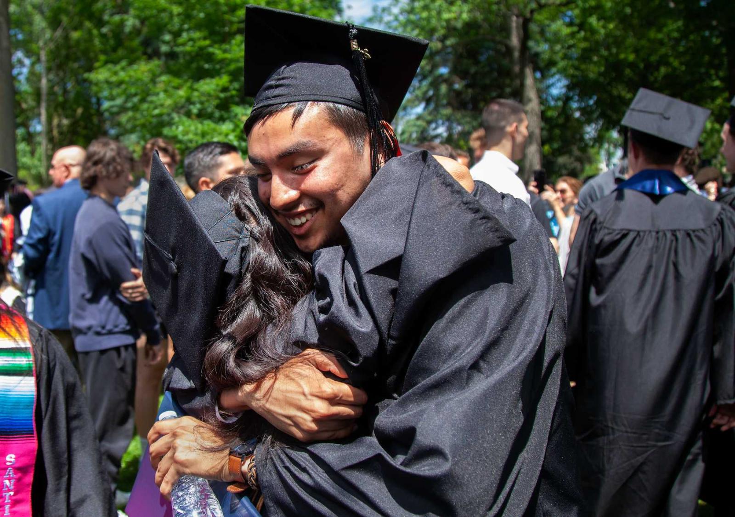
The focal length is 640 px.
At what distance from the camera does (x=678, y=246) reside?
3281 millimetres

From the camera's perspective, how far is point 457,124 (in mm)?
19312

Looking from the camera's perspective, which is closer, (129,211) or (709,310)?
(709,310)

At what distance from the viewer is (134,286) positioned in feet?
14.0

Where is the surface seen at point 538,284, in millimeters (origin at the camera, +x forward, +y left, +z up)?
(1341, -360, -55)

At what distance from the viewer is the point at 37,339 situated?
1.78 m

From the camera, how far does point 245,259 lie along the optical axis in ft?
5.17

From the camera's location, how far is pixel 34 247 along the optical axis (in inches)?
198

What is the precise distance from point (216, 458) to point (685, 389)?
8.60ft

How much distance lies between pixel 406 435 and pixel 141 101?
26.5 ft

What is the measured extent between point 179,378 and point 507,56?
20191 mm

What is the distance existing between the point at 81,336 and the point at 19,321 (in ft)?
9.07

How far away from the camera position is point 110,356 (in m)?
4.34

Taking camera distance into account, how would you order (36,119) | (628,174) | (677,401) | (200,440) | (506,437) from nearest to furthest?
(506,437) < (200,440) < (677,401) < (628,174) < (36,119)

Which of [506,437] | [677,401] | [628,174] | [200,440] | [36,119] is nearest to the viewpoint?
[506,437]

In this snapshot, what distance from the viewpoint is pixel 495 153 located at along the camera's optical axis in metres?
4.09

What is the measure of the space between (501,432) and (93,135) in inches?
1214

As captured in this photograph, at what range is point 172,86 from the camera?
7.43m

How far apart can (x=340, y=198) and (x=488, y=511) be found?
0.75 m

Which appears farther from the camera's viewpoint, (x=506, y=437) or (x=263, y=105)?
(x=263, y=105)

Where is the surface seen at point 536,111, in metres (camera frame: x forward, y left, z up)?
(16.81, -4.46, 3.87)

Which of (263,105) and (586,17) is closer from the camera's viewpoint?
(263,105)

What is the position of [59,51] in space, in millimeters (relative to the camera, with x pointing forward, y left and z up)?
(28281, 13715, 9211)
